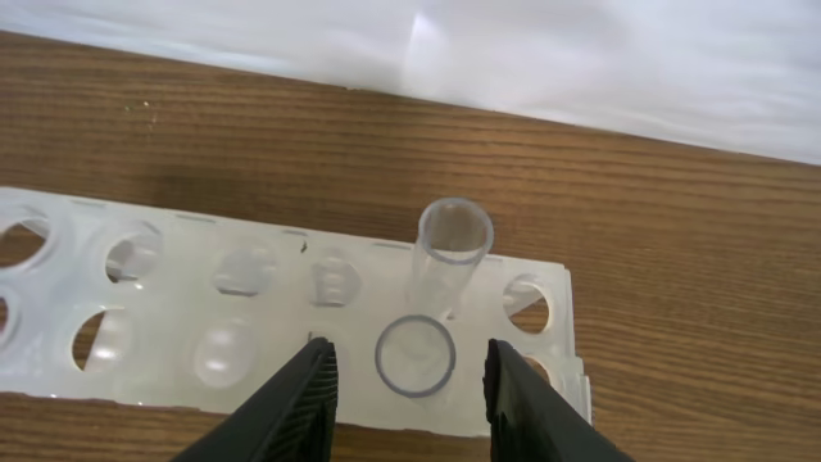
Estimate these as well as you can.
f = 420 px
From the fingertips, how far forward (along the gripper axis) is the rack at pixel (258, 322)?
0.8 in

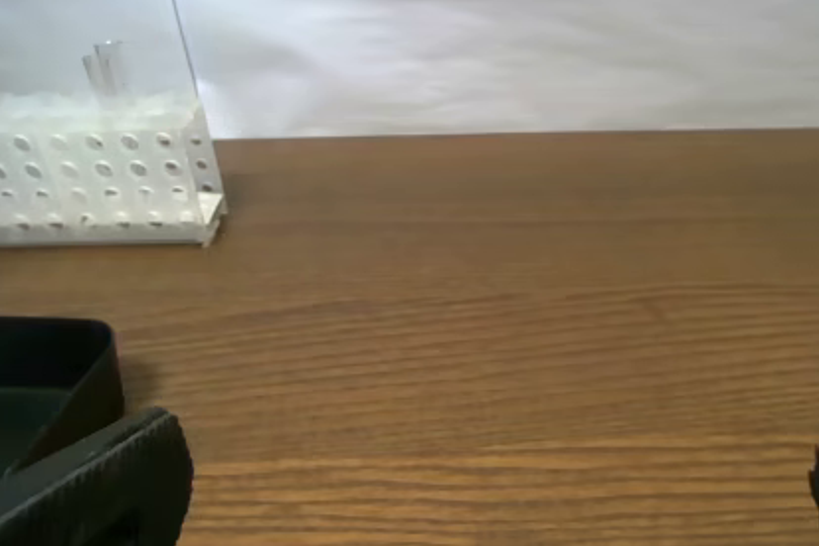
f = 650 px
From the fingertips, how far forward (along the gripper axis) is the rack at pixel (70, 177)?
12.7 in

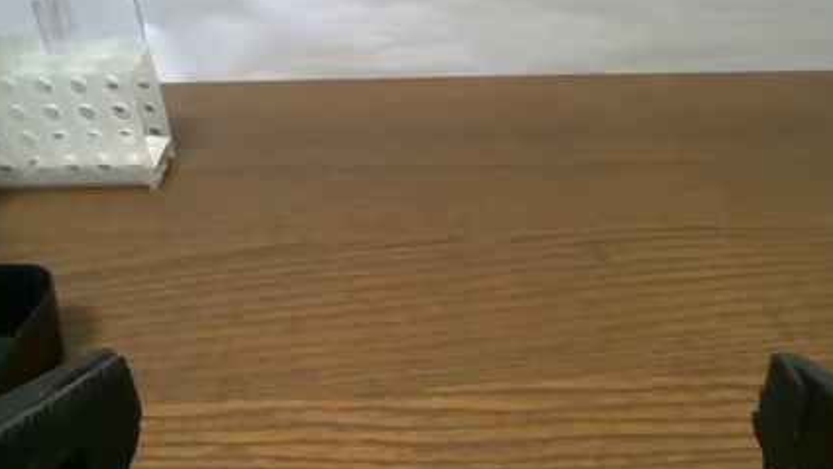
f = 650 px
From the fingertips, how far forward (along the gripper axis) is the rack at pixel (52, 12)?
13.9 in

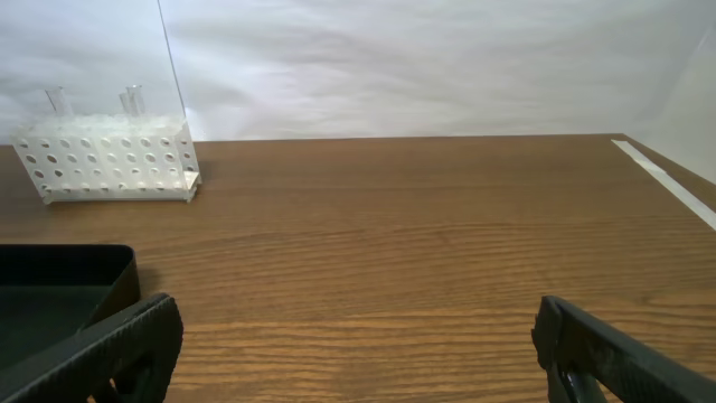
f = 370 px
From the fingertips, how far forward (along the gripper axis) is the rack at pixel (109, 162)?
12.7 in

